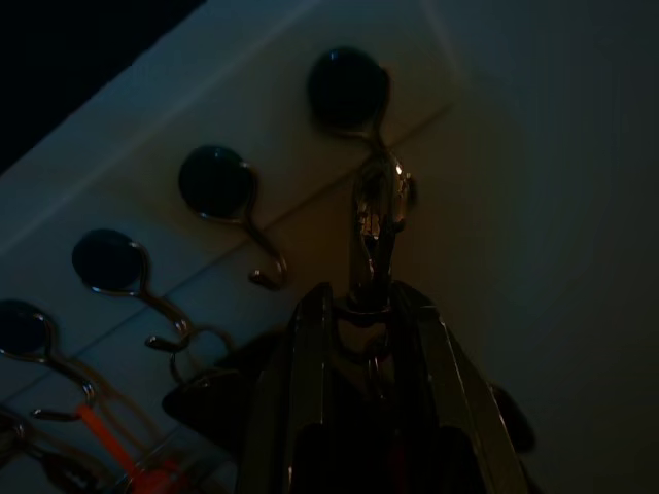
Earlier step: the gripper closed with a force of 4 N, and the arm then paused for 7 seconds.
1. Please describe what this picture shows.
In a dimly lit scene, a dark two-jawed gripper is positioned at a metal clip by the end hook of a diagonal row of hooks with round dark bases on a pale surface.
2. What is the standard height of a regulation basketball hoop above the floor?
10 feet (about 3.05 metres)
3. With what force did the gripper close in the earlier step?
4 N
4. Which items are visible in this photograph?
Metal hooks, a metal clip, gripper jaws and an orange-red item
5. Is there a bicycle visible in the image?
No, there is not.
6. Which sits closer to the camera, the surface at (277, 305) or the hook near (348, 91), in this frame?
the hook near (348, 91)
